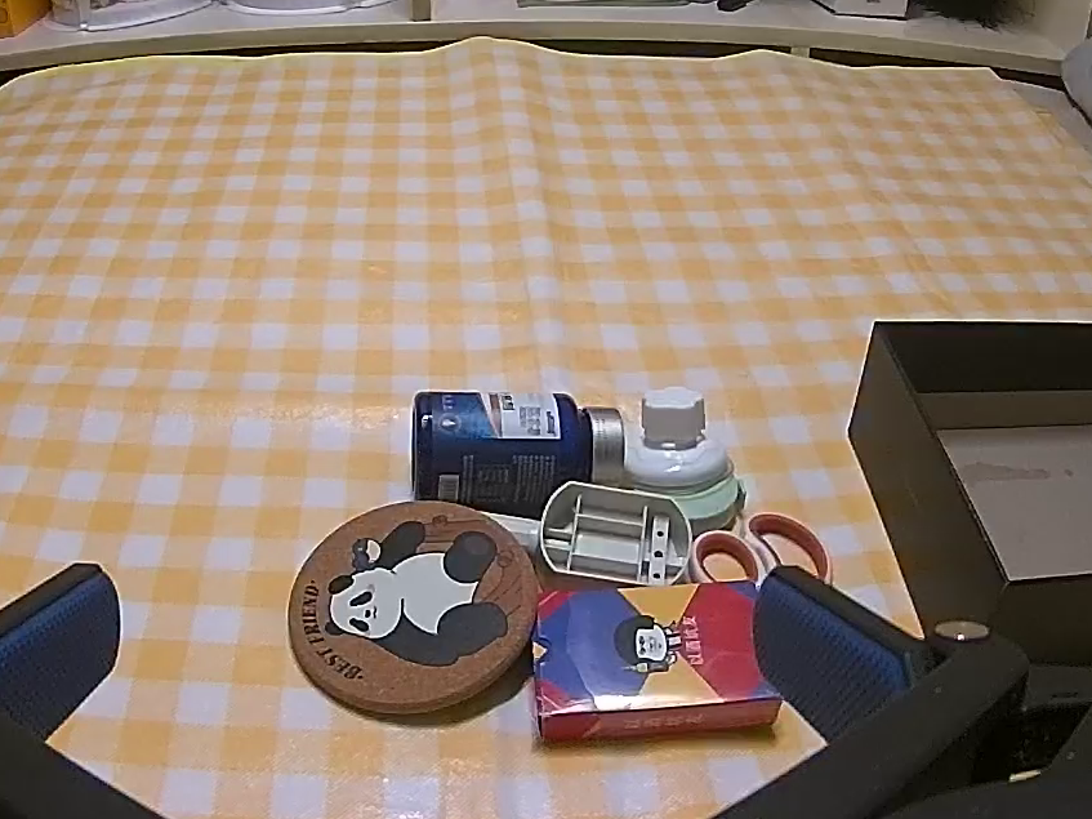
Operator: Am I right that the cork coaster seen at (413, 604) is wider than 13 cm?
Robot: no
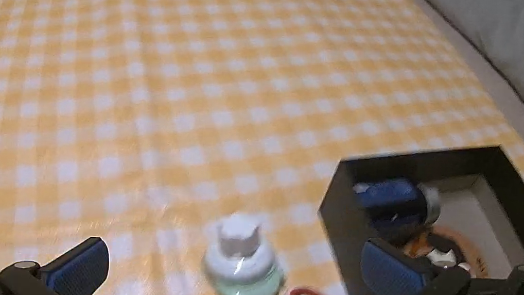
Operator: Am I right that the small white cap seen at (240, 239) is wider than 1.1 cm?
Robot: yes
